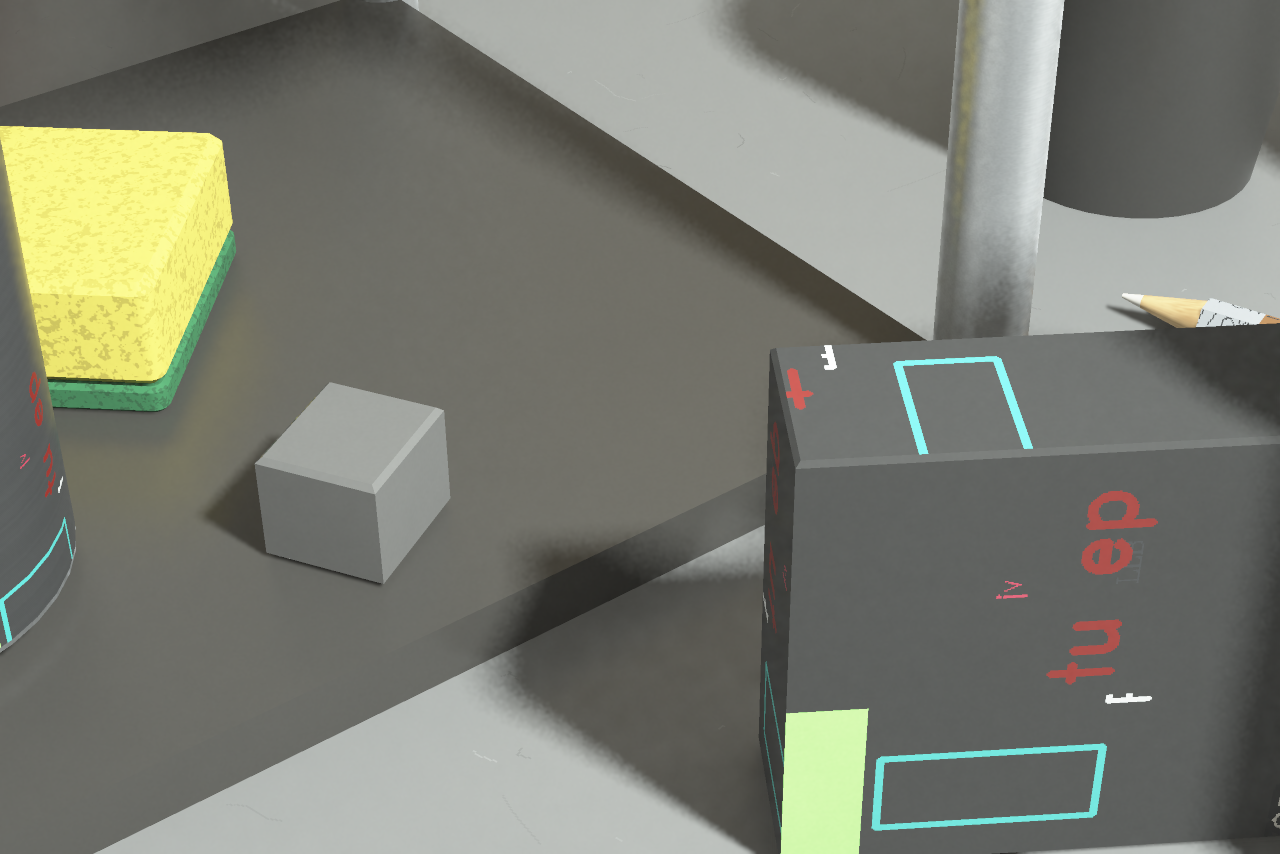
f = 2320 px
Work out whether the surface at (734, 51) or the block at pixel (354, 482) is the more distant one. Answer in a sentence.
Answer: The surface at (734, 51) is the farther one.
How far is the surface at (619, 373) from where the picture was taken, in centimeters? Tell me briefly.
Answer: Somewhere near 45.1 centimetres.
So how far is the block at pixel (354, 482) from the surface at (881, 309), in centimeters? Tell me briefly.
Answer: roughly 14.6 centimetres
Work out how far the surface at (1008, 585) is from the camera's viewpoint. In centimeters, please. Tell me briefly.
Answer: Around 33.0 centimetres.
